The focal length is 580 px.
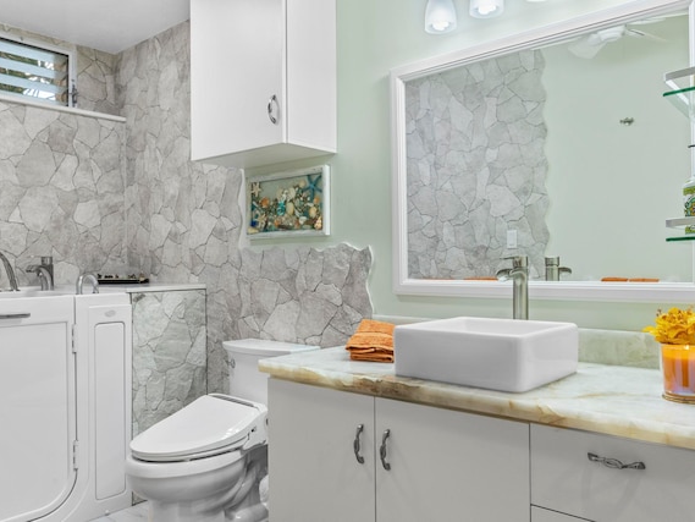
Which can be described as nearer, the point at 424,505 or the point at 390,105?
the point at 424,505

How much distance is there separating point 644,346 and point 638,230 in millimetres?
324

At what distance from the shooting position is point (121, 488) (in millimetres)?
2688

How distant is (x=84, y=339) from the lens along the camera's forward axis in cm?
258

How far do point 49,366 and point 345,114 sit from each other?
5.40 feet

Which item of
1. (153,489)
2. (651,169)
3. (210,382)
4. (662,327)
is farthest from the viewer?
(210,382)

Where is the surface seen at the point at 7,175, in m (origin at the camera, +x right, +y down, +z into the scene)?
(-1.77, -0.45, 3.03)

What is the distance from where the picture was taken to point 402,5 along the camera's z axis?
214 cm

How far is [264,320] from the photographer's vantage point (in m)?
2.66

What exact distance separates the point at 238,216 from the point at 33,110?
4.39 ft

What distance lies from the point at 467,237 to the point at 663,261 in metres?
0.61

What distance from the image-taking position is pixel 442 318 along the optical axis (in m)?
2.03

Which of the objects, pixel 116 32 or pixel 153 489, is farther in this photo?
pixel 116 32

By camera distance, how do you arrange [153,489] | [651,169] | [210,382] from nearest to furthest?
[651,169] < [153,489] < [210,382]

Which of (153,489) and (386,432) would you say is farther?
(153,489)

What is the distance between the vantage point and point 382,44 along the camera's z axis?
7.24 feet

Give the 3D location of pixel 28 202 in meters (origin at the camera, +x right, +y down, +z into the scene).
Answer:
(-1.70, -0.31, 3.10)

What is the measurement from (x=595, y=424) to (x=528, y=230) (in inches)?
32.2

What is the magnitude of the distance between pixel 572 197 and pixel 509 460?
2.83ft

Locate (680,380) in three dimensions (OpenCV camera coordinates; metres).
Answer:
(0.72, 0.26, 1.23)

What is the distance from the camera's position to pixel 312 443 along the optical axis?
5.50ft

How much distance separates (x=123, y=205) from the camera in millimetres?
3486

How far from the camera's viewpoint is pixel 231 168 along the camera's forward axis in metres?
2.83
